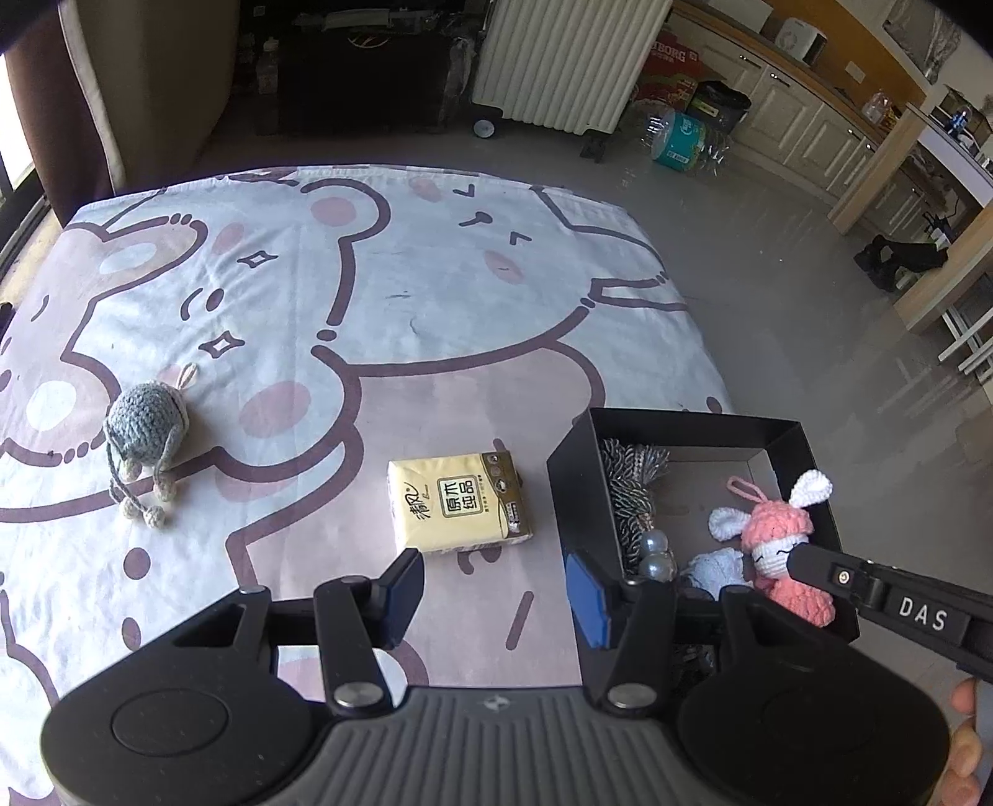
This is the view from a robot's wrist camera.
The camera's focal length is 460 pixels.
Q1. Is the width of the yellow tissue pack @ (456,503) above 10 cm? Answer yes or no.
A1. no

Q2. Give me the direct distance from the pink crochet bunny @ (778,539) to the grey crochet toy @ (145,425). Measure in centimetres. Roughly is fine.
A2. 41 cm

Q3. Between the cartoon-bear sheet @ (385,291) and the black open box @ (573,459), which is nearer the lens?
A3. the black open box

